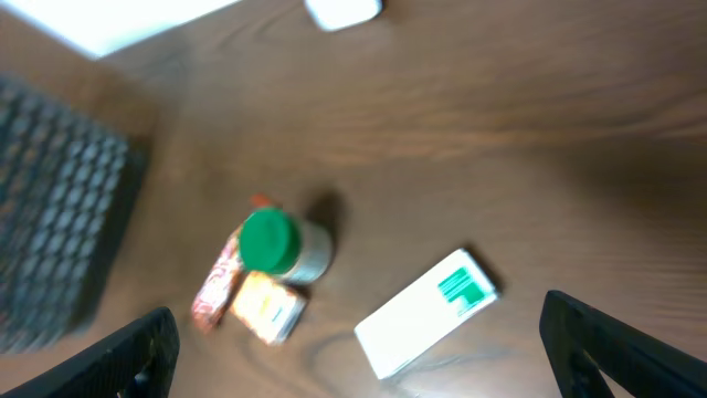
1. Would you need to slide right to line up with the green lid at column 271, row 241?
No.
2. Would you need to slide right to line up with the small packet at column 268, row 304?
No.
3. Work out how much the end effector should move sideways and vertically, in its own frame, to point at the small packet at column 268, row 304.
You'd move 9.0 centimeters left and 19.6 centimeters down.
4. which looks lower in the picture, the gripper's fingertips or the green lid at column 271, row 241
In the picture, the gripper's fingertips appear lower than the green lid at column 271, row 241.
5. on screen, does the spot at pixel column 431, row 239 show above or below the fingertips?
In the image, the spot at pixel column 431, row 239 is above the fingertips.
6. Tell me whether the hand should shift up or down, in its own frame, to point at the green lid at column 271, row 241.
Shift down.
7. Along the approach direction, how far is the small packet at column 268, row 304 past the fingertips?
Around 23.3 centimeters to go.
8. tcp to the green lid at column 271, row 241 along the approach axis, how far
22.0 centimeters ahead.
